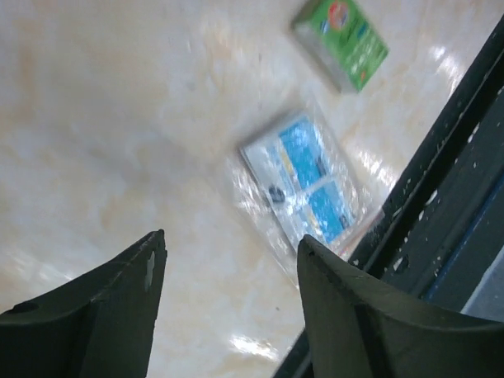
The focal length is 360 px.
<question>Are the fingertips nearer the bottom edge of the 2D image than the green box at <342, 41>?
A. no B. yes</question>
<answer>B</answer>
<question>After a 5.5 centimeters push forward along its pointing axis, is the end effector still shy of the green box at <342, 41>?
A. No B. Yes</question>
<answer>B</answer>
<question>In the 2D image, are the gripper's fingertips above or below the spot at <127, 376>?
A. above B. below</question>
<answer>A</answer>
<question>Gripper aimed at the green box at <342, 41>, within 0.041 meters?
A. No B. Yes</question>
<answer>A</answer>
